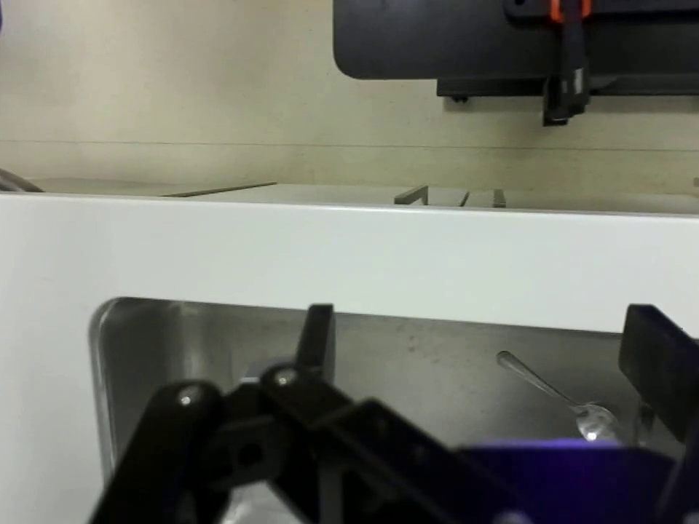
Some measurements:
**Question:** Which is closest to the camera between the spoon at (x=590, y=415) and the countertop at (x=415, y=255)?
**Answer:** the countertop

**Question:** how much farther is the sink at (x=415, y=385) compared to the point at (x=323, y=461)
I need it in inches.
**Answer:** 22.2 inches

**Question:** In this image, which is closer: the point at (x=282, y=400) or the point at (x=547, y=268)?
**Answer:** the point at (x=282, y=400)

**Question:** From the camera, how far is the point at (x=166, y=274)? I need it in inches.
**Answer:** 20.8 inches

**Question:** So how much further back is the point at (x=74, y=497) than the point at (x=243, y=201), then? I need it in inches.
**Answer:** 4.6 inches

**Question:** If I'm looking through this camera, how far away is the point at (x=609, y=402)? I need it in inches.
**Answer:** 23.8 inches

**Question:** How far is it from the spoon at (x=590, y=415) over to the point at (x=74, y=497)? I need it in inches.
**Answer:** 23.3 inches

